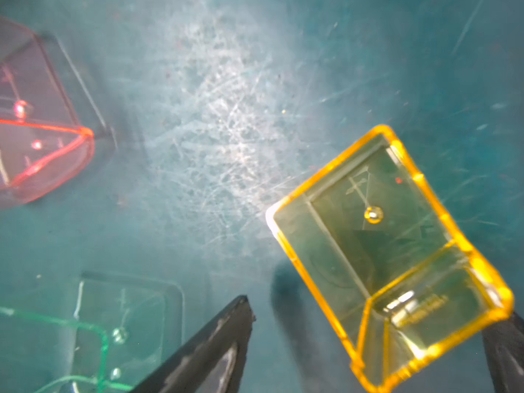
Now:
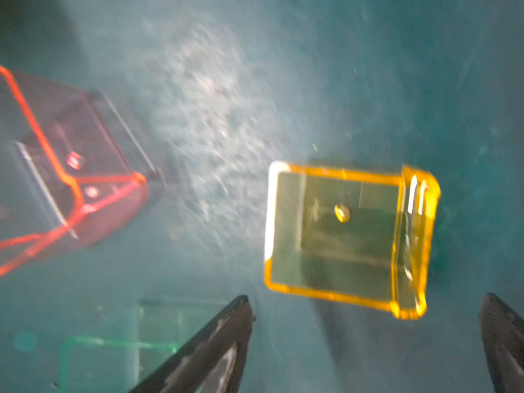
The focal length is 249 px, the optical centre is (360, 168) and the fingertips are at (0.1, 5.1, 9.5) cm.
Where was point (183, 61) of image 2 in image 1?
[144, 5]
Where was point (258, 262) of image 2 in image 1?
[213, 241]
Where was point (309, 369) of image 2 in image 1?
[263, 371]
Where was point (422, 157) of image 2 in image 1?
[409, 129]
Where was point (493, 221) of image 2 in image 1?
[490, 212]
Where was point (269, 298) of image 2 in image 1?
[223, 283]
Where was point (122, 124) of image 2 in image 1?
[73, 70]
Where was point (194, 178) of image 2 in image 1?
[147, 138]
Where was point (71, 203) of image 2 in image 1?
[15, 157]
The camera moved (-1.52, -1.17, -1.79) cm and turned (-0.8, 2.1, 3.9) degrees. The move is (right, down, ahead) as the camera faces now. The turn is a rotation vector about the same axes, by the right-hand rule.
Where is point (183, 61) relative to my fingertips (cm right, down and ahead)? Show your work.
In image 1: (144, 5)
Lens distortion: small
Corrected for the turn = (144, 5) rotated by (0.8, -2.1, -3.9) degrees = (114, 10)
Shift in x = 114 - 183 = -69 px
Pixels from centre = 114 - 360 = -246 px
Depth = (focal length * move right - pixels from centre * move ahead) / shift = (249 * (-1.52) - (-246) * (-1.79)) / (-69) = (-378.48 - 440.34) / (-69) = -818.82 / (-69) = 11.9 cm
Right of the camera: about -8.5 cm
Down from the camera: about -4.8 cm
Offset = (right, down, depth) - fingertips = (-8.5, -4.8, 11.9) - (0.1, 5.1, 9.5) = (-8.6, -9.9, 2.4) cm
Between the fingers? no
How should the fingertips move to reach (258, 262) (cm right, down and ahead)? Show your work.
In image 1: (213, 241)
Lens distortion: small
Corrected for the turn = (213, 241) rotated by (0.8, -2.1, -3.9) degrees = (206, 249)
Shift in x = 206 - 258 = -52 px
Pixels from centre = 206 - 360 = -154 px
Depth = (focal length * move right - pixels from centre * move ahead) / shift = (249 * (-1.52) - (-154) * (-1.79)) / (-52) = (-378.48 - 275.66) / (-52) = -654.14 / (-52) = 12.6 cm
Right of the camera: about -5.2 cm
Down from the camera: about 4.4 cm
Offset = (right, down, depth) - fingertips = (-5.2, 4.4, 12.6) - (0.1, 5.1, 9.5) = (-5.3, -0.7, 3.1) cm
Between the fingers? no
